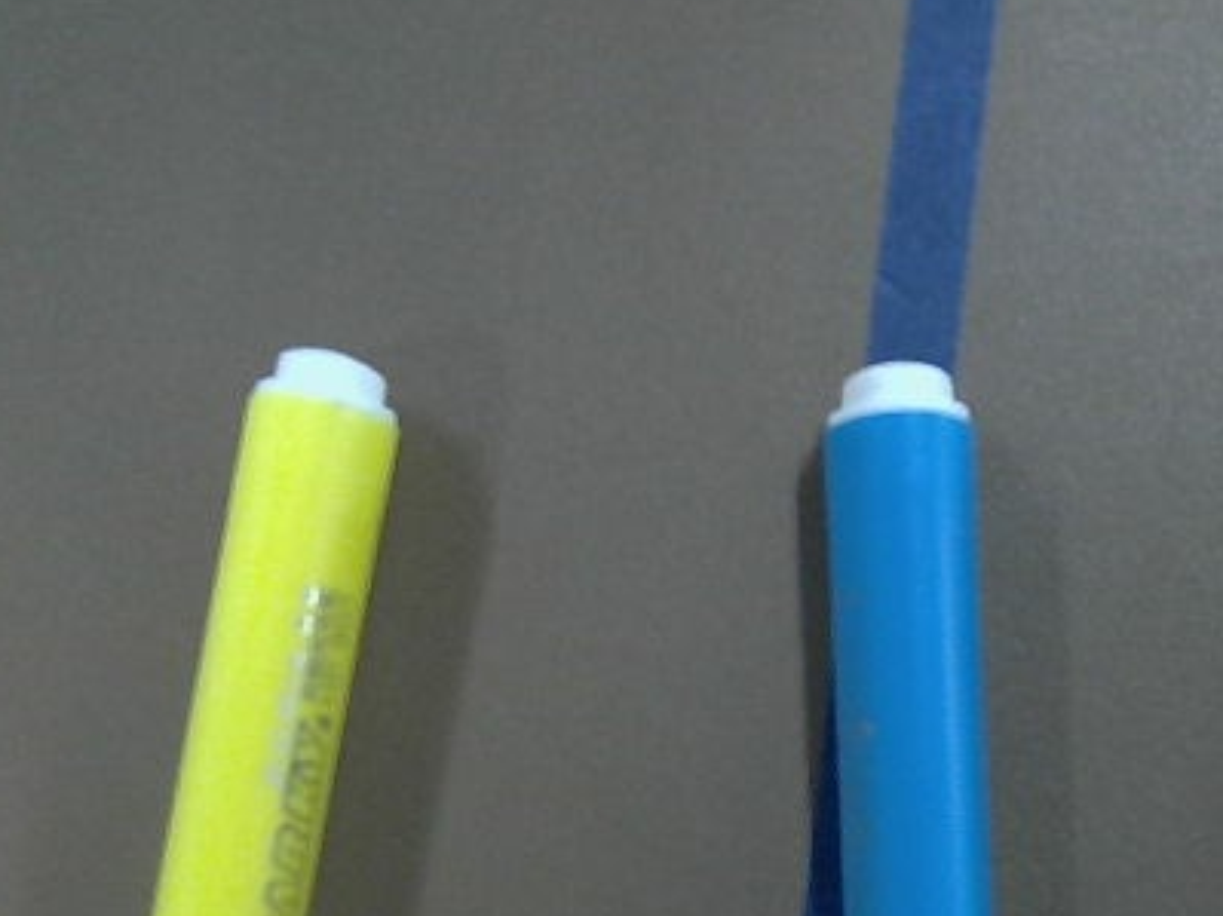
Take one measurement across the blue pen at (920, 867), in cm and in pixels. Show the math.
Actual size ≈ 1.4 cm
Endpoints: (845, 871), (985, 865)
Apparent size = sqrt((985 - 845)^2 + (871 - 865)^2) = 140 px
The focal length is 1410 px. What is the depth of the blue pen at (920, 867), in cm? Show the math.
Depth = focal length * actual size / apparent size = 1410 * 1.4 / 140 = 14.1 cm
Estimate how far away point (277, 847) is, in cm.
14.4
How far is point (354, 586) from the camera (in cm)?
14.8
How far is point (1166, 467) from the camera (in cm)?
15.6
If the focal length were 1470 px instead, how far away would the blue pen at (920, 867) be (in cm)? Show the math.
Depth = focal length * actual size / apparent size = 1470 * 1.4 / 140 = 14.7 cm
